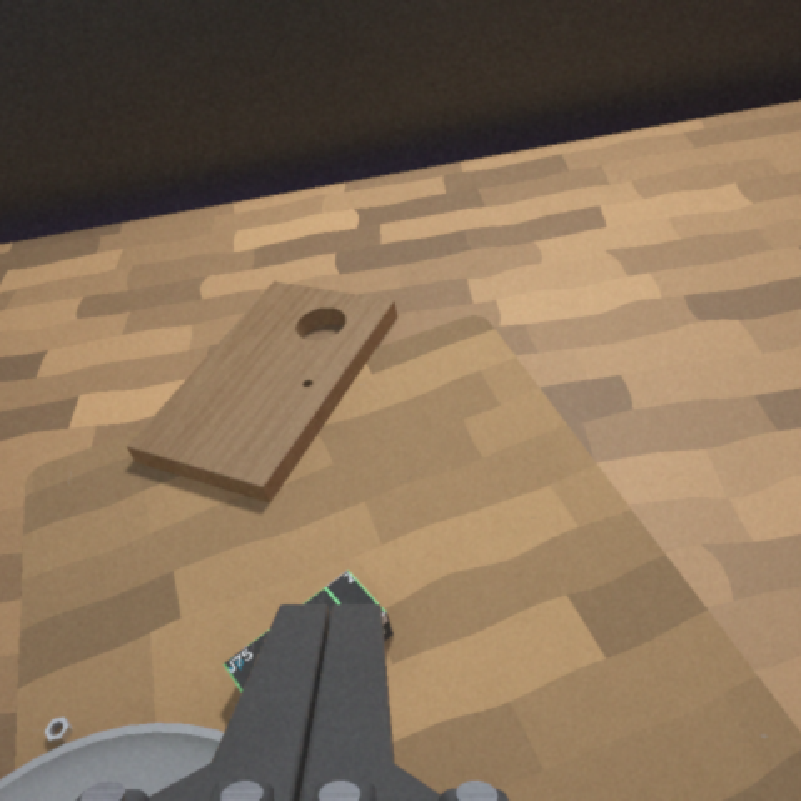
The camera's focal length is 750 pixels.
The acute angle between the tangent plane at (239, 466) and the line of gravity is 90°.
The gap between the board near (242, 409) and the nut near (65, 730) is 14.1 cm.
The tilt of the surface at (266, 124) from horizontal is 90°.
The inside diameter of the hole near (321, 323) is 3.6 cm.
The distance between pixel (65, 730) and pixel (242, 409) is 19.7 cm.
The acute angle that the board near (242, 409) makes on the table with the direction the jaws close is 65°.
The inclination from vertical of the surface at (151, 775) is 64°.
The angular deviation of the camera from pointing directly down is 46°.
